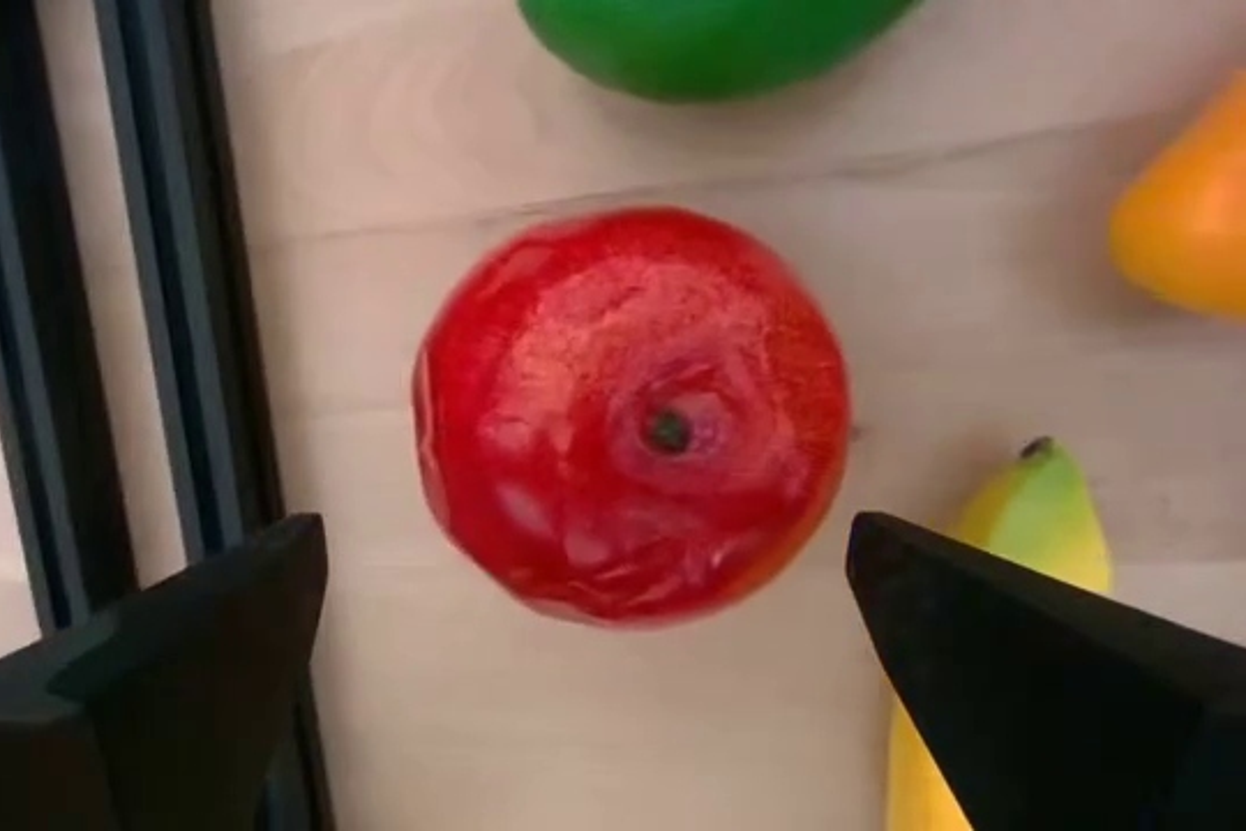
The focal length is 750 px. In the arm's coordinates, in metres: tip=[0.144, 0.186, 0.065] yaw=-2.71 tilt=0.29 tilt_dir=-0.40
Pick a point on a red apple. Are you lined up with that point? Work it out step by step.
Red apple: pixel (631, 382)
Going straight down, the gripper lands at: (586, 548)
Offset right in the image ≈ 0.007 m
Offset up in the image ≈ 0.024 m
Image right, in the arm's axes = (cos(yaw), sin(yaw)) = (cos(-2.71), sin(-2.71)) = (-0.908, -0.418)
Image up, in the arm's axes = (-sin(yaw), cos(yaw)) = (0.418, -0.908)
Move = offset right * image right + offset up * image up = 0.007 * (-0.908, -0.418) + 0.024 * (0.418, -0.908) = (0.004, -0.025) m
Target = tip + move = (0.144, 0.186) + (0.004, -0.025) = (0.148, 0.161) m
Length of the move = sqrt(0.004^2 + (-0.025)^2) = 0.025 m
Lined up (within 0.02 m)? 0.025 >= 0.02, so no
